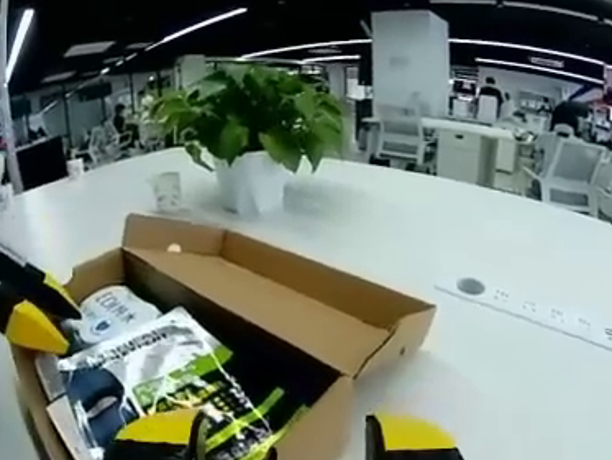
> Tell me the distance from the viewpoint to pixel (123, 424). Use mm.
about 156 mm
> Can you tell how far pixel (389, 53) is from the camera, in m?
about 4.786 m
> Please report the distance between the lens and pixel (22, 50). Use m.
about 3.515 m
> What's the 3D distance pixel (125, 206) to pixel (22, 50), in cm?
about 557.8 cm
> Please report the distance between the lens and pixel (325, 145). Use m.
about 0.668 m
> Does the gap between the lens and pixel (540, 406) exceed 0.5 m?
no
